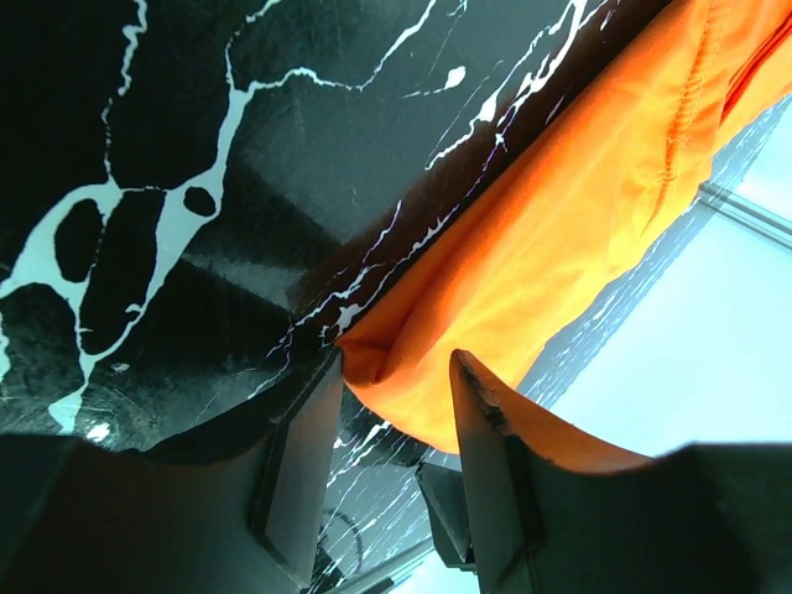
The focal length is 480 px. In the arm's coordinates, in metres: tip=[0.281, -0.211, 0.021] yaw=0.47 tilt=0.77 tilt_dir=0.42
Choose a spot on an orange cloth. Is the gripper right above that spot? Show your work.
Orange cloth: pixel (573, 215)
Spot straight below the gripper: (387, 360)
Error right in the image ≈ 0.098 m
Error up in the image ≈ 0.002 m
Image right, in the arm's axes = (cos(yaw), sin(yaw)) = (cos(0.47), sin(0.47)) = (0.892, 0.453)
Image up, in the arm's axes = (-sin(yaw), cos(yaw)) = (-0.453, 0.892)
Move = error right × image right + error up × image up = 0.098 × (0.892, 0.453) + 0.002 × (-0.453, 0.892) = (0.087, 0.046) m
Goal = tip + move = (0.281, -0.211) + (0.087, 0.046) = (0.368, -0.165) m
Distance to move = √(0.087² + 0.046²) = 0.098 m
Lined up (within 0.02 m)? 0.098 ≥ 0.02, so no
